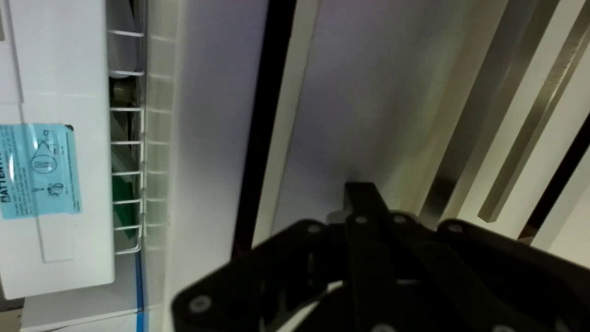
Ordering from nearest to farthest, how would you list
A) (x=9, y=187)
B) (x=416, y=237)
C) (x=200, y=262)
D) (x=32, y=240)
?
(x=416, y=237) < (x=200, y=262) < (x=9, y=187) < (x=32, y=240)

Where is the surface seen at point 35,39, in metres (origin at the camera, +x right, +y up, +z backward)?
(-0.204, 0.100, -0.264)

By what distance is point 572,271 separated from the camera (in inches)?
3.83

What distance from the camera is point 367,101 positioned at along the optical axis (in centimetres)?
16.1

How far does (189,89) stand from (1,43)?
0.680ft

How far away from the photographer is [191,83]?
0.512 ft

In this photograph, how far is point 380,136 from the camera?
0.169 metres

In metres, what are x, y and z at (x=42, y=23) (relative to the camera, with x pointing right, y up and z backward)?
(-0.197, 0.111, -0.261)

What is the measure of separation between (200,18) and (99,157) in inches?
9.55

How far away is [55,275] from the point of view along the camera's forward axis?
0.367 meters

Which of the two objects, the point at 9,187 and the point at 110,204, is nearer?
the point at 9,187

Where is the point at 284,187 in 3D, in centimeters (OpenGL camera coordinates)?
(-0.6, -1.0, -17.1)

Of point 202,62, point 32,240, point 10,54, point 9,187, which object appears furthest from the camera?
point 32,240

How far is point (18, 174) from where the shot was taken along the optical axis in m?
0.304

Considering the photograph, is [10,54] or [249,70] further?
[10,54]

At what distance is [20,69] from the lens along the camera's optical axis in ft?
0.881

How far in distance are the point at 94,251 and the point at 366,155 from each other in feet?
1.123

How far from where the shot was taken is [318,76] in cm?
15.2

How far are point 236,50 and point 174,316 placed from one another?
0.389 ft

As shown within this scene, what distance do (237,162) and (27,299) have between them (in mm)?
394

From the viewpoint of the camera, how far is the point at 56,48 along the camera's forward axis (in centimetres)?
27.3

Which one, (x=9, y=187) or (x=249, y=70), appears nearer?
(x=249, y=70)

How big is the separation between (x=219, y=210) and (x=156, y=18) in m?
0.162
